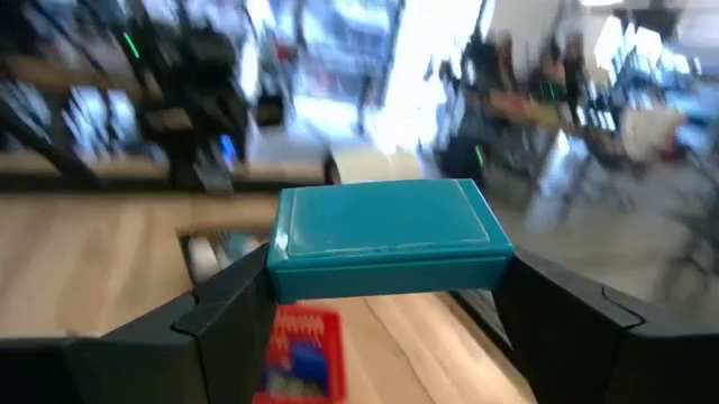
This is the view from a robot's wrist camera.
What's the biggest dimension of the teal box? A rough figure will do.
I'd guess 6 cm.

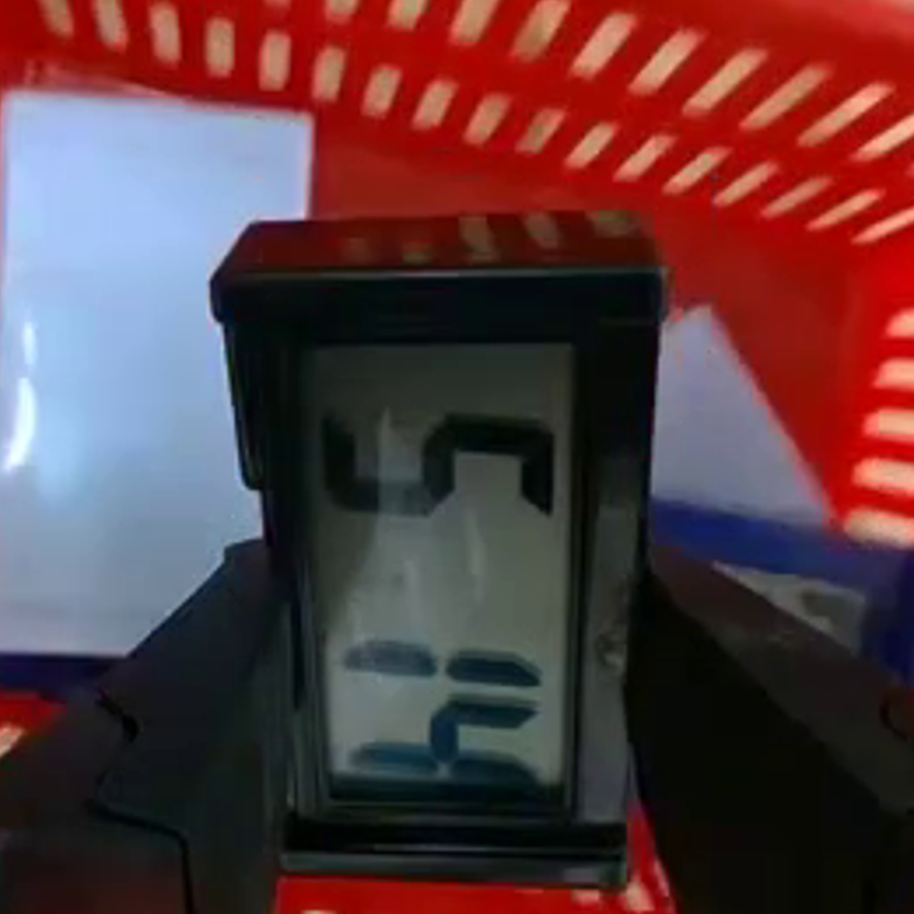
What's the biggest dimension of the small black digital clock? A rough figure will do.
I'd guess 6 cm.

